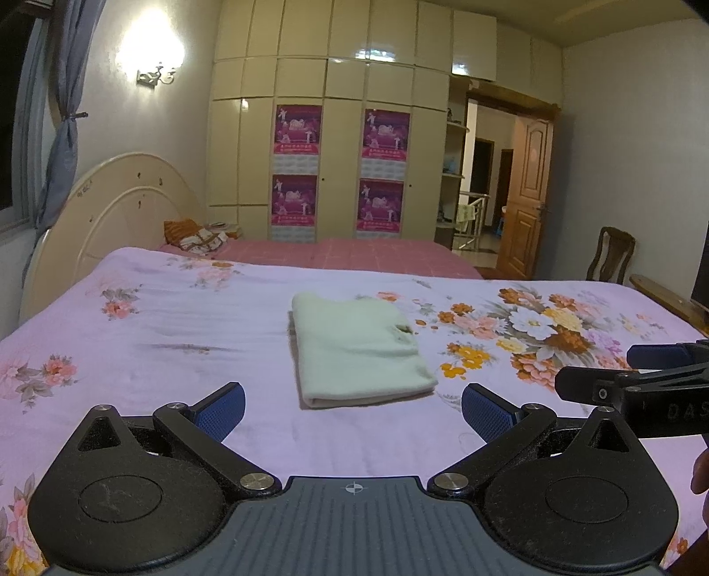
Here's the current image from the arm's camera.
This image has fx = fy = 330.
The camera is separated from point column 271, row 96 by 2.35 m.
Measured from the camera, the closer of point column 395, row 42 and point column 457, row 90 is point column 395, row 42.
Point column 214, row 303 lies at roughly 0.71 m from the camera.
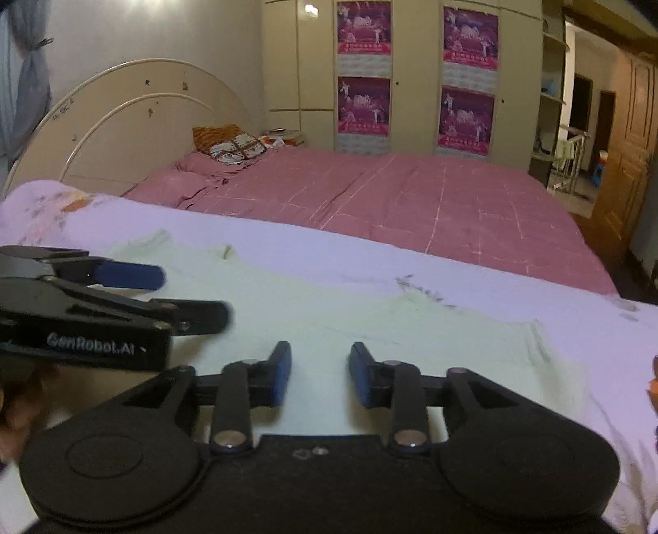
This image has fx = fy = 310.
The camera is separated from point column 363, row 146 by 2.12 m.
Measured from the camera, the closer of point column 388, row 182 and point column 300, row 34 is point column 388, row 182.
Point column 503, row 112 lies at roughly 1.64 m from the camera.
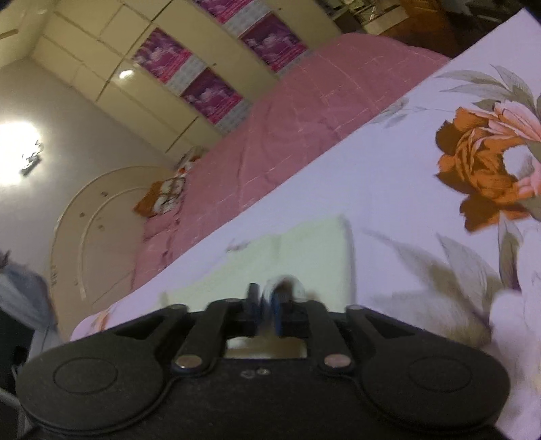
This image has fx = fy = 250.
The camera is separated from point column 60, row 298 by 1.02 m.
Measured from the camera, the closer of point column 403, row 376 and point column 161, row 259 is point column 403, row 376.
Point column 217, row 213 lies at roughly 1.13 m from the camera.
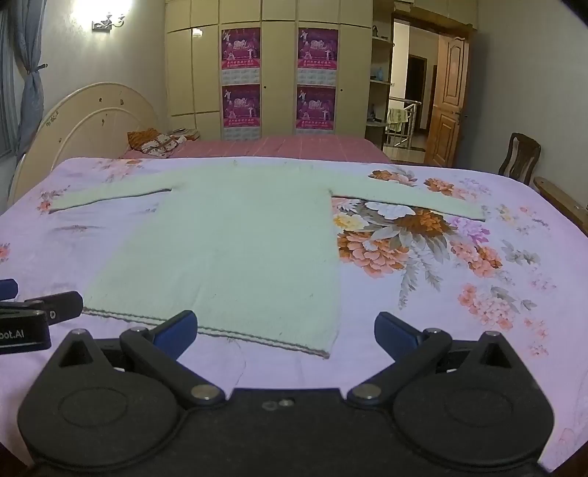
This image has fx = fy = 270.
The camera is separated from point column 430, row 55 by 3.82 m.
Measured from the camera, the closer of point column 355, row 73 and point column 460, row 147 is point column 355, row 73.
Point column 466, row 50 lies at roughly 1.89 m from the camera.
